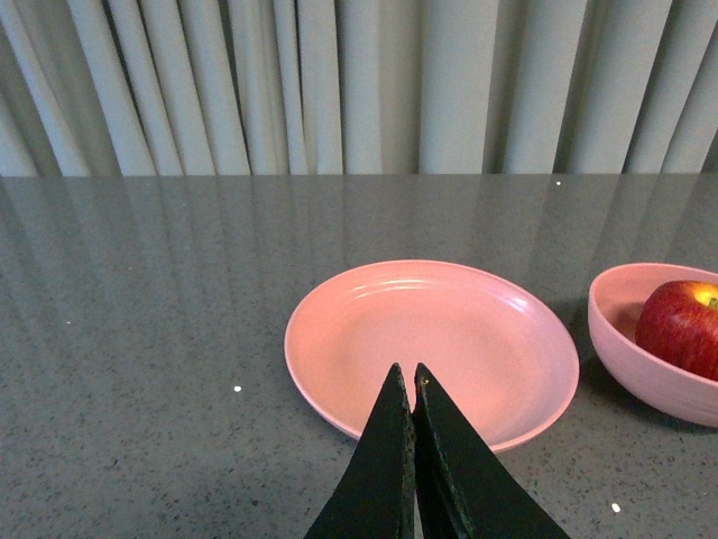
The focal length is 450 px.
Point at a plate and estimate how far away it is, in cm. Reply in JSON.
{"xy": [502, 354], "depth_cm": 32.2}
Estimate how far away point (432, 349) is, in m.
0.329
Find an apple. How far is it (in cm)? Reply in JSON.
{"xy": [677, 328], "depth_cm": 27.1}
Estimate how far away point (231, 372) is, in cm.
31.7
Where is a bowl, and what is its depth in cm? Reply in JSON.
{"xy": [677, 392], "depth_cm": 24.1}
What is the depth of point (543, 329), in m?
0.323
